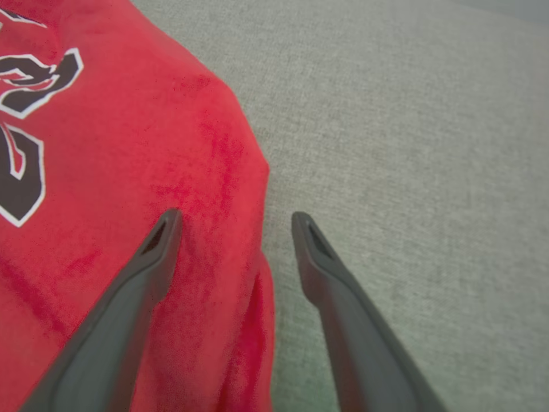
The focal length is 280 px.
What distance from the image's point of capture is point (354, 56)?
18.1 centimetres

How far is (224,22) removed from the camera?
0.606ft

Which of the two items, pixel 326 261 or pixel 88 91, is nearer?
pixel 326 261

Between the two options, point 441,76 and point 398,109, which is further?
point 441,76

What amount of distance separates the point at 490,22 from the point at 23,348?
0.363 m

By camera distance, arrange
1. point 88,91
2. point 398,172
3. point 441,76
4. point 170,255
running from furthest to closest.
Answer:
point 441,76
point 398,172
point 88,91
point 170,255

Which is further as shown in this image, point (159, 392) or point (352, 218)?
point (352, 218)

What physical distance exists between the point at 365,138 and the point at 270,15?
120 millimetres

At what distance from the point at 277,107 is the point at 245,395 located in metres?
0.131

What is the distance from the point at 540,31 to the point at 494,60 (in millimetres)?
95

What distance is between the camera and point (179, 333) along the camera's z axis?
0.312ft

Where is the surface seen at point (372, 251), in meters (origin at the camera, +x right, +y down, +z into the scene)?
(0.040, 0.019, 0.122)

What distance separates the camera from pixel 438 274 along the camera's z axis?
0.122m

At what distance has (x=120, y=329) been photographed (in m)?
0.060

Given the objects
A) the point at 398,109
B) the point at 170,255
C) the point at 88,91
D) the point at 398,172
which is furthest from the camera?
the point at 398,109

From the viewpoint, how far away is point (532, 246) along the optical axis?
0.441ft

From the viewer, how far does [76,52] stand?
4.61 inches

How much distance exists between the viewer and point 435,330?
113 millimetres

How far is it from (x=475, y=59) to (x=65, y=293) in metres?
0.270

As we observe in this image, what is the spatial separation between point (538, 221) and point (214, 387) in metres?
0.161

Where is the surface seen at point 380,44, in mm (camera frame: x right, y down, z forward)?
(69, -107, 191)

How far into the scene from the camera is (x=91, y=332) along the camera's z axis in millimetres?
56

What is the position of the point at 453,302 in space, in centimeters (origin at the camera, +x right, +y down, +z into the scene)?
(7.0, 3.8, 11.8)
